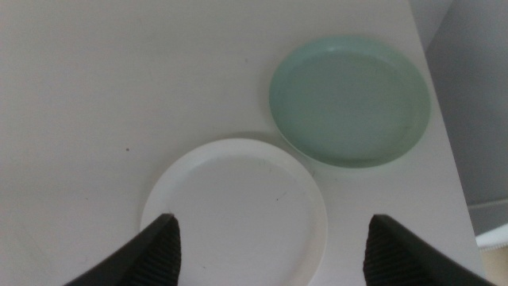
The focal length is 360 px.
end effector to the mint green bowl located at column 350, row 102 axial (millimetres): 327
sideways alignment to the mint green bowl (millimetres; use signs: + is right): +110
